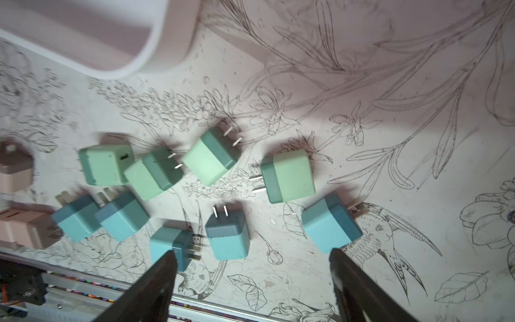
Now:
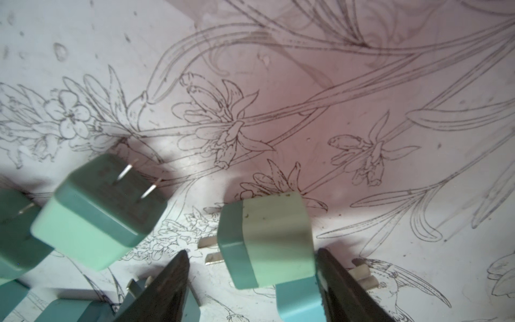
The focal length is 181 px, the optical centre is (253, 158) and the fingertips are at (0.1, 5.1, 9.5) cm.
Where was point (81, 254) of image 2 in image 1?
[202, 172]
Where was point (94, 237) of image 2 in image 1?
[211, 161]
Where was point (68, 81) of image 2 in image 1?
[205, 92]
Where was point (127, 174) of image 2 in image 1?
[226, 135]
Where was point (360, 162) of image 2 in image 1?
[348, 130]
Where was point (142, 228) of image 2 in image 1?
[233, 158]
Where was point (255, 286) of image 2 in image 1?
[281, 200]
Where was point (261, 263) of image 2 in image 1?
[283, 179]
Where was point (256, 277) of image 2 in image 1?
[280, 191]
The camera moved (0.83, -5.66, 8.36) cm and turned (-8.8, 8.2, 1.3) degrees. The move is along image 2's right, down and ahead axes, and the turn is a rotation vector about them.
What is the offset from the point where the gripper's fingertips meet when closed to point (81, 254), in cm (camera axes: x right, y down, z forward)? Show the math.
Match in image 1: (202, 172)
Lens distortion: small
Without the rotation = (202, 172) rotated by (8.8, -8.2, -1.3) degrees = (173, 146)
Disparity in y = 146 - 254 = -108 px
Pixels from centre = 146 - 158 = -12 px
Depth = (focal length × move down - pixels from centre × move ahead) / disparity = (181 × (-5.66) - (-12) × 8.36) / (-108) = (-1024.46 - (-100.32)) / (-108) = -924.14 / (-108) = 8.6 cm
Right of the camera ≈ -8.2 cm
Down from the camera ≈ 4.2 cm
Offset = (right, down, depth) - fingertips = (-8.2, 4.2, 8.6) - (0.1, 5.1, 9.5) = (-8.3, -0.9, -0.9) cm
Between the fingers? no
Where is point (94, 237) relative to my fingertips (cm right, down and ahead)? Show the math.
Match in image 1: (211, 161)
Lens distortion: small
Without the rotation = (211, 161) rotated by (8.8, -8.2, -1.3) degrees = (182, 134)
Disparity in y = 134 - 237 = -103 px
Pixels from centre = 134 - 158 = -24 px
Depth = (focal length × move down - pixels from centre × move ahead) / disparity = (181 × (-5.66) - (-24) × 8.36) / (-103) = (-1024.46 - (-200.64)) / (-103) = -823.82 / (-103) = 8.0 cm
Right of the camera ≈ -7.0 cm
Down from the camera ≈ 3.3 cm
Offset = (right, down, depth) - fingertips = (-7.0, 3.3, 8.0) - (0.1, 5.1, 9.5) = (-7.1, -1.8, -1.5) cm
Between the fingers? no
